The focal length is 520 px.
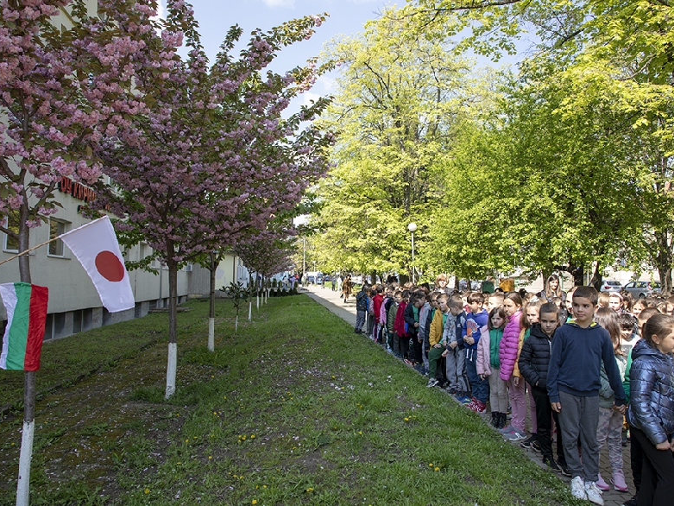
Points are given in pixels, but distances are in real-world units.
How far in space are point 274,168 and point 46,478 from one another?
4.86 meters

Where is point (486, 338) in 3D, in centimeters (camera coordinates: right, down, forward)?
(193, 111, 674)

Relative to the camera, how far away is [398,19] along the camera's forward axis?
35.9 feet

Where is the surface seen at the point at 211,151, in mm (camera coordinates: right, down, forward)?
(-1651, -1339, 6952)

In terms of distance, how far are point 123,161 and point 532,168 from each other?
13.5m

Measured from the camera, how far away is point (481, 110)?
2541cm

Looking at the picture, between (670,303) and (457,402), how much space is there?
326cm

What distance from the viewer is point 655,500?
3946 millimetres

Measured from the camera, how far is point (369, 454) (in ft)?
17.1

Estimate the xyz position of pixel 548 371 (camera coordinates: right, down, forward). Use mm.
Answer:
(2008, 1127, 4942)

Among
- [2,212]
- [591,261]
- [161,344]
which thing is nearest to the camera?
[2,212]

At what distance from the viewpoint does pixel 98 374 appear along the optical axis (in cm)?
953

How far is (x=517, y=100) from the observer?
1858cm

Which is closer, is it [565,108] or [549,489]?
[549,489]

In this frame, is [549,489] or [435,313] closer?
[549,489]

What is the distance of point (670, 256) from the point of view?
83.4 ft

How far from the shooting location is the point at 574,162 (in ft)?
52.3

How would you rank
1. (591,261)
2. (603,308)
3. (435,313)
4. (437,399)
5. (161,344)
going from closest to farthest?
(603,308)
(437,399)
(435,313)
(161,344)
(591,261)

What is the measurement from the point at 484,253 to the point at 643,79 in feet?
23.7

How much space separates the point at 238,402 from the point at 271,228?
3.47 m

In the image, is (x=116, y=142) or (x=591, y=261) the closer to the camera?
(x=116, y=142)

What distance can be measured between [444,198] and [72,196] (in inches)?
613

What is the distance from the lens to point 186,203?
7621mm
